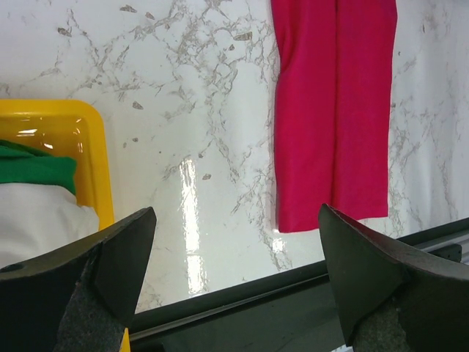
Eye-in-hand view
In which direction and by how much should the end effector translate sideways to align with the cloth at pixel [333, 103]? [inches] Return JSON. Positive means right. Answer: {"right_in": 5}
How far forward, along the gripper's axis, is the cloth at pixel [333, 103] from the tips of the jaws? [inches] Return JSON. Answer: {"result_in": 10}
